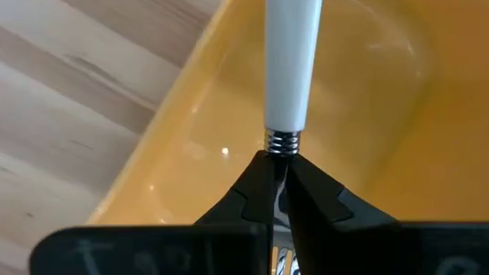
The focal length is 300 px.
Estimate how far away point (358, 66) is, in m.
0.178
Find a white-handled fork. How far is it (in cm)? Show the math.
Location: (294, 39)
Edges: (265, 39), (317, 41)
Apparent size = sqrt((317 - 265)^2 + (41 - 39)^2) = 52 px
Real size ≈ 1.5 cm
Distance = focal length * real size / apparent size = 300 * 1.5 / 52 = 8.7 cm
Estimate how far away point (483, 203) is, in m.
0.127
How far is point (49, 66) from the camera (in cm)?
15.5
